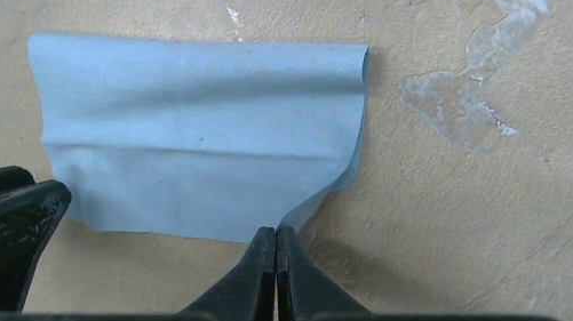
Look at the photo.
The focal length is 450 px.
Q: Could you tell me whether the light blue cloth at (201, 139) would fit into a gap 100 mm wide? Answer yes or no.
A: Yes.
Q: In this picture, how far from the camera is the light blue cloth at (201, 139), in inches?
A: 6.8
